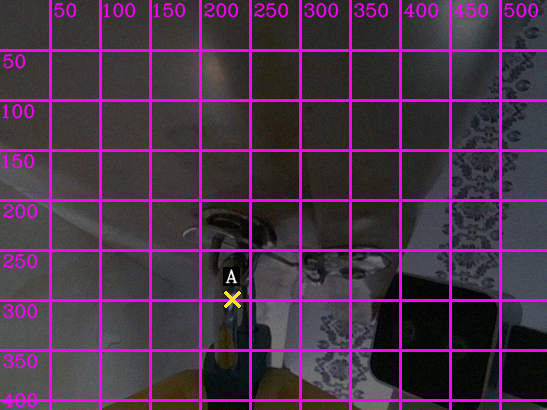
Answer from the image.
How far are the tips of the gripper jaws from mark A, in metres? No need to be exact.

0.02 m

